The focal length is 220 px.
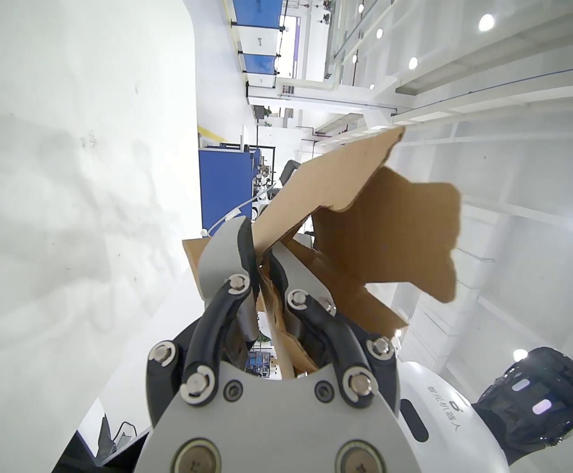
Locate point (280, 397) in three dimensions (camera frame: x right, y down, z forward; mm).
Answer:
(0, 43, 58)

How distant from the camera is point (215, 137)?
134.80 inches

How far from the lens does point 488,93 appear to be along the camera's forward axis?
3280mm

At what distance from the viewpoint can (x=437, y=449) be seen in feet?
0.945

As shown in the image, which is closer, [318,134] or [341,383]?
[341,383]

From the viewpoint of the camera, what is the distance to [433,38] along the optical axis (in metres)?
3.777

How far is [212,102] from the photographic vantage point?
3.114 m

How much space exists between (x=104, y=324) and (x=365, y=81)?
7.785 m

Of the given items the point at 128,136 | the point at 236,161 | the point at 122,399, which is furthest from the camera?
the point at 122,399

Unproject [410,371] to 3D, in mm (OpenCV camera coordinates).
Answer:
(265, 259, 416)

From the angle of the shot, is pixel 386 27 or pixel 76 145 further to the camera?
pixel 386 27

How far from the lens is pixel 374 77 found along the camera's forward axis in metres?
5.501

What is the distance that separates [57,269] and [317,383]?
252 millimetres

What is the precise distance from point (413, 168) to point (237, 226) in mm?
6552

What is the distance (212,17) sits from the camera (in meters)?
2.805

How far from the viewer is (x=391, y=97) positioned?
537.8 cm

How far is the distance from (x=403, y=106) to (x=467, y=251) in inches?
156.99

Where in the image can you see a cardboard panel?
(312, 201)
